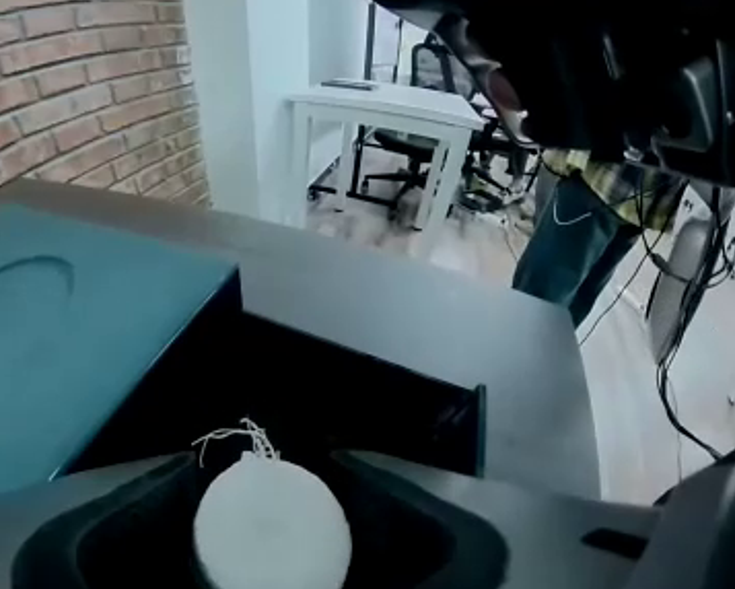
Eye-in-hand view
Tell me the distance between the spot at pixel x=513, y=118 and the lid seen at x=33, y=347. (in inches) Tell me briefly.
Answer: Going straight from the spot at pixel x=513, y=118 to the lid seen at x=33, y=347 covers 8.5 in.
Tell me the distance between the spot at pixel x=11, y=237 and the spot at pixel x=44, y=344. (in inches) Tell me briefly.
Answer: Going straight from the spot at pixel x=11, y=237 to the spot at pixel x=44, y=344 covers 4.5 in.
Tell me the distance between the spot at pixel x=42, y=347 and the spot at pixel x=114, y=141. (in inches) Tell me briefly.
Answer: Going straight from the spot at pixel x=42, y=347 to the spot at pixel x=114, y=141 covers 27.9 in.
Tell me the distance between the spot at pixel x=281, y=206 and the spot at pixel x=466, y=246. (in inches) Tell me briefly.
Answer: Going straight from the spot at pixel x=281, y=206 to the spot at pixel x=466, y=246 covers 46.9 in.
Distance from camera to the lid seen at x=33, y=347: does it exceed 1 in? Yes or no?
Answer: yes
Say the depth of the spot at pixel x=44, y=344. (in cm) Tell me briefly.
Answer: From where the picture was taken, the spot at pixel x=44, y=344 is about 7.1 cm away.
